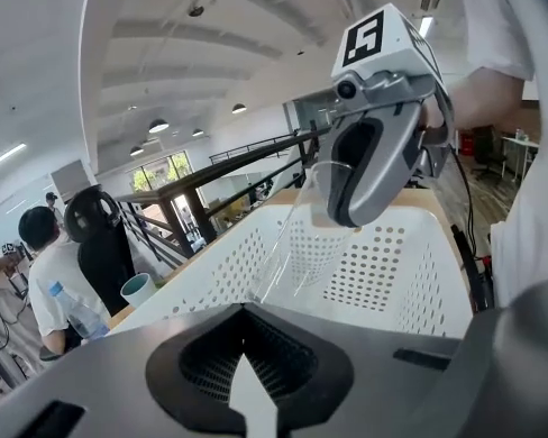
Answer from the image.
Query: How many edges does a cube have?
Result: Twelve edges.
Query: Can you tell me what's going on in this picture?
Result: A hand-held gripper with a black-and-white marker on it is holding a clear container at a white perforated basket in a large indoor space, with a person sitting off to the left.
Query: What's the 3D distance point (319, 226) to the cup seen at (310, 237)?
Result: approximately 0.013 meters
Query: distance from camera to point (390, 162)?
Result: approximately 0.105 meters
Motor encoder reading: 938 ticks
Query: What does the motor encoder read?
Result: The motor encoder reads 938 ticks.
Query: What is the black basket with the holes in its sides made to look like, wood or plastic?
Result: The basket is white, and looks plastic.
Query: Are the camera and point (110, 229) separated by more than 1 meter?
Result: no
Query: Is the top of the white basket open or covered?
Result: The top of the white basket is open.
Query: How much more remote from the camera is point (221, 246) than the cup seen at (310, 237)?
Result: approximately 0.096 meters
